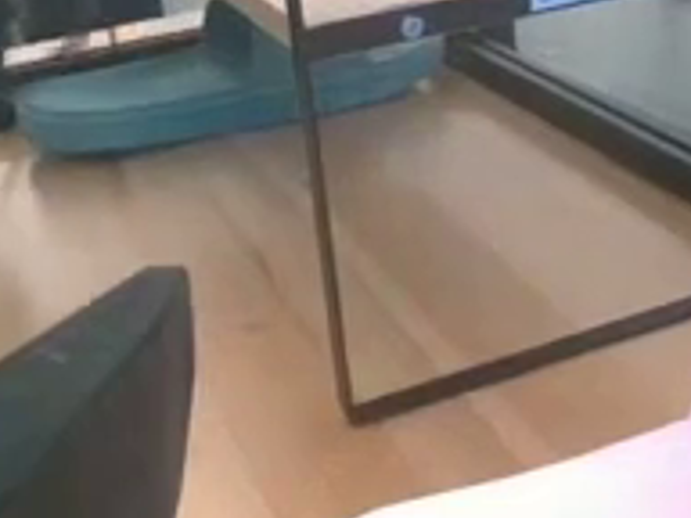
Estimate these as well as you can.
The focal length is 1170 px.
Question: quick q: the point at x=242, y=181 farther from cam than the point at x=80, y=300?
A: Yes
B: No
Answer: A: Yes

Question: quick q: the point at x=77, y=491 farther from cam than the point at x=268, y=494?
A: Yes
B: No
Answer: B: No

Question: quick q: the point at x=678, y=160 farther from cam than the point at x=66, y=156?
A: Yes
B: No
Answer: B: No

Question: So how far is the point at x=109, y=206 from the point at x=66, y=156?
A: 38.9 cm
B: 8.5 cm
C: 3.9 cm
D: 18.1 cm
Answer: B: 8.5 cm

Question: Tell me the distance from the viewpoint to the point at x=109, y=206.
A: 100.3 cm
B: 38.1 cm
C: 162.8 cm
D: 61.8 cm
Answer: D: 61.8 cm

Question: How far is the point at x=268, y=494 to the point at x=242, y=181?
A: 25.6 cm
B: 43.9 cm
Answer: A: 25.6 cm

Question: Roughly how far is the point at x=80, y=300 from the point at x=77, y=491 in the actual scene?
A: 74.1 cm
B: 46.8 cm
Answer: B: 46.8 cm

